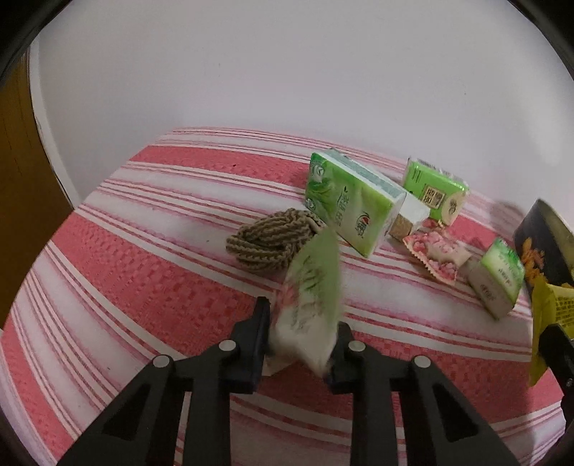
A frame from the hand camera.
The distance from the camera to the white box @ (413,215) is 14.6 cm.
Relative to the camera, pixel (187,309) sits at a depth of 12.4 cm.
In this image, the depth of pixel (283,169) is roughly 23.5 cm.
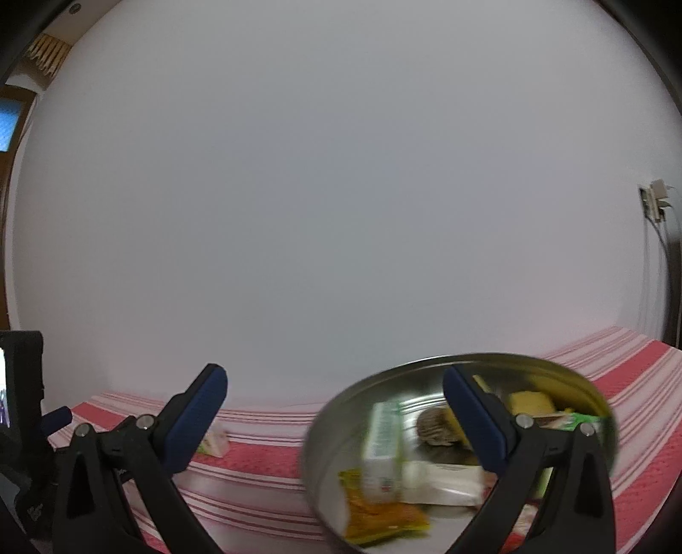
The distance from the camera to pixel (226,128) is 29.8 cm.
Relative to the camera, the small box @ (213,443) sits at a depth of 25.1 cm.
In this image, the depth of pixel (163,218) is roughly 33.8 cm.
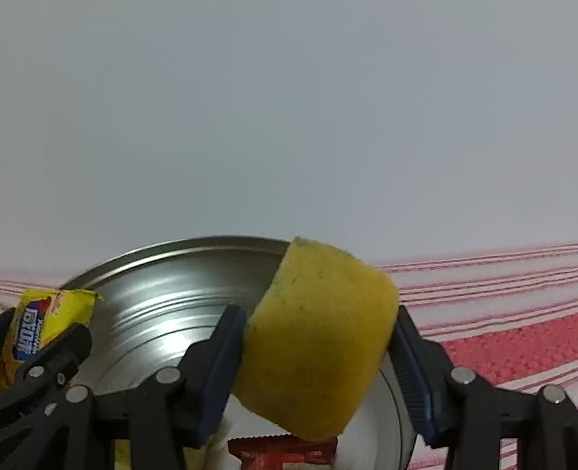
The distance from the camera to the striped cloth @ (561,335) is 22.2 cm.
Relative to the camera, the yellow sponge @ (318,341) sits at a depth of 10.0 cm.
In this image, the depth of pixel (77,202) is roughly 33.7 cm.
